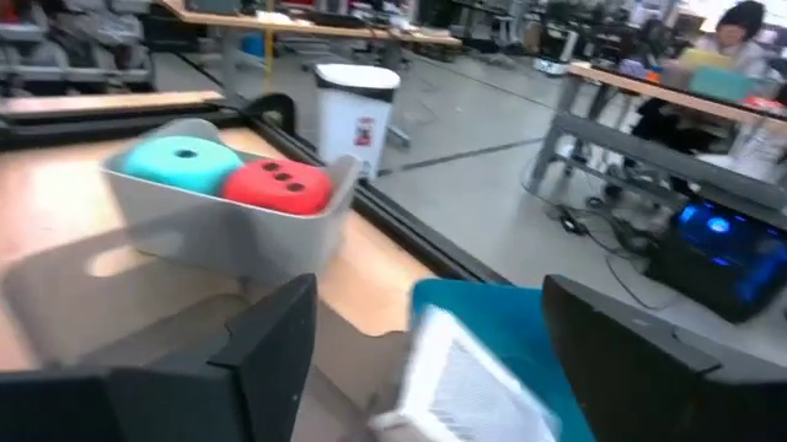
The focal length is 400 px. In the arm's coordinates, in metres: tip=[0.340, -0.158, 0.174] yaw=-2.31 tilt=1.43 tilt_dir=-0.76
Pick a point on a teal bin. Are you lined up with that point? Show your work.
Teal bin: pixel (517, 321)
Spot straight below the gripper: below the picture
Error right in the picture ≈ 0.099 m
Error up in the picture ≈ 0.141 m
Picture right, in the arm's axes = (cos(yaw), sin(yaw)) = (cos(-2.31), sin(-2.31)) = (-0.674, -0.739)
Picture up, in the arm's axes = (-sin(yaw), cos(yaw)) = (0.739, -0.674)
Move = error right * picture right + error up * picture up = 0.099 * (-0.674, -0.739) + 0.141 * (0.739, -0.674) = (0.037, -0.168) m
Target = tip + move = (0.340, -0.158) + (0.037, -0.168) = (0.377, -0.326) m
Length of the move = sqrt(0.037^2 + (-0.168)^2) = 0.172 m
Lined up (within 0.02 m)? 0.172 >= 0.02, so no
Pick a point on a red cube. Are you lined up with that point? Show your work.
Red cube: pixel (277, 184)
Spot straight below the gripper: below the picture
Error right in the picture ≈ -0.099 m
Error up in the picture ≈ 0.212 m
Picture right, in the arm's axes = (cos(yaw), sin(yaw)) = (cos(-2.31), sin(-2.31)) = (-0.674, -0.739)
Picture up, in the arm's axes = (-sin(yaw), cos(yaw)) = (0.739, -0.674)
Move = error right * picture right + error up * picture up = -0.099 * (-0.674, -0.739) + 0.212 * (0.739, -0.674) = (0.223, -0.070) m
Target = tip + move = (0.340, -0.158) + (0.223, -0.070) = (0.563, -0.228) m
Length of the move = sqrt(0.223^2 + (-0.070)^2) = 0.234 m
Lined up (within 0.02 m)? 0.234 >= 0.02, so no
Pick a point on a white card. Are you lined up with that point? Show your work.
White card: pixel (455, 367)
Spot straight below the gripper: below the picture
Error right in the picture ≈ 0.040 m
Error up in the picture ≈ 0.076 m
Picture right, in the arm's axes = (cos(yaw), sin(yaw)) = (cos(-2.31), sin(-2.31)) = (-0.674, -0.739)
Picture up, in the arm's axes = (-sin(yaw), cos(yaw)) = (0.739, -0.674)
Move = error right * picture right + error up * picture up = 0.040 * (-0.674, -0.739) + 0.076 * (0.739, -0.674) = (0.029, -0.081) m
Target = tip + move = (0.340, -0.158) + (0.029, -0.081) = (0.369, -0.239) m
Length of the move = sqrt(0.029^2 + (-0.081)^2) = 0.086 m
Lined up (within 0.02 m)? 0.086 >= 0.02, so no
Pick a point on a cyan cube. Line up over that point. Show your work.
Cyan cube: pixel (185, 160)
Spot straight below the gripper: below the picture
Error right in the picture ≈ -0.181 m
Error up in the picture ≈ 0.231 m
Picture right, in the arm's axes = (cos(yaw), sin(yaw)) = (cos(-2.31), sin(-2.31)) = (-0.674, -0.739)
Picture up, in the arm's axes = (-sin(yaw), cos(yaw)) = (0.739, -0.674)
Move = error right * picture right + error up * picture up = -0.181 * (-0.674, -0.739) + 0.231 * (0.739, -0.674) = (0.293, -0.022) m
Target = tip + move = (0.340, -0.158) + (0.293, -0.022) = (0.633, -0.180) m
Length of the move = sqrt(0.293^2 + (-0.022)^2) = 0.294 m
Already lined up (within 0.02 m)? 0.294 >= 0.02, so no
